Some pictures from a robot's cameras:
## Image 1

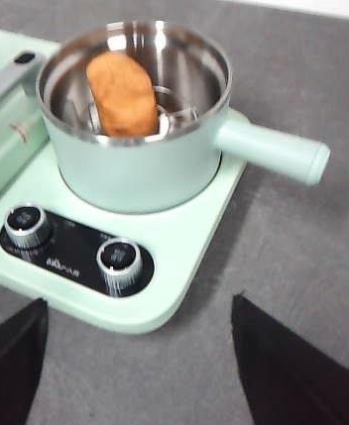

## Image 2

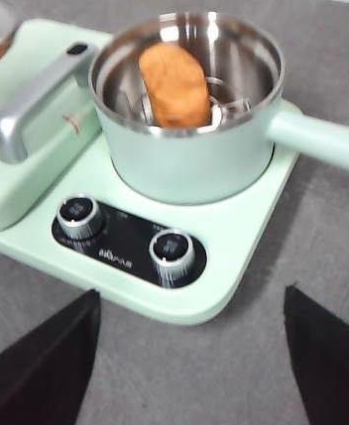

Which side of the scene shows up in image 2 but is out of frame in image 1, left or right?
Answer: Left.
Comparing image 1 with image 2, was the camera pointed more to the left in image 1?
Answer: No.
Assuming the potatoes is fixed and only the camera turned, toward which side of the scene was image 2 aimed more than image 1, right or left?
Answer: Left.
